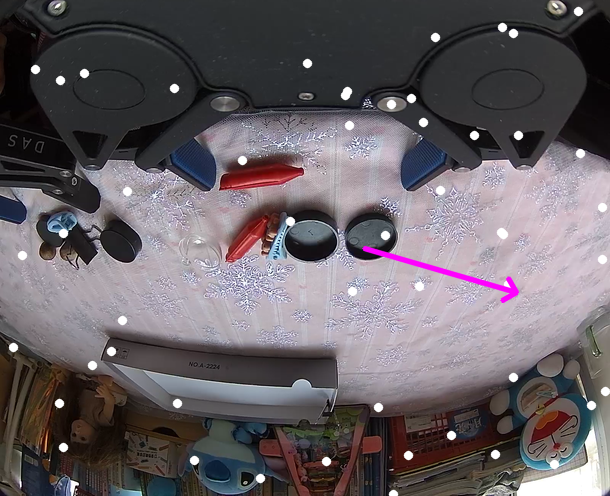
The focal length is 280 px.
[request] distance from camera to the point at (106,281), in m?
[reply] approximately 0.223 m
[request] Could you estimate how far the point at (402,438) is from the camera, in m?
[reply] approximately 0.482 m
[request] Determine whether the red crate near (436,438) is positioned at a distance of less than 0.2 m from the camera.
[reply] no
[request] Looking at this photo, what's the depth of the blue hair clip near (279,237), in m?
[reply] approximately 0.160 m
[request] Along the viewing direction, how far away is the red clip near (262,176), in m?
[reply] approximately 0.139 m
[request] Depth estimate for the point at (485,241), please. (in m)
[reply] approximately 0.180 m
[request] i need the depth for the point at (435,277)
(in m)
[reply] approximately 0.209 m
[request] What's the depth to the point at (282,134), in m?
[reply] approximately 0.133 m
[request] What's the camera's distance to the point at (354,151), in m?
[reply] approximately 0.140 m
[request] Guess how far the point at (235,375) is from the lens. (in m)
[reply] approximately 0.283 m
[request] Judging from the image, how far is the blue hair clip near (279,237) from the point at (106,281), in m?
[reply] approximately 0.189 m
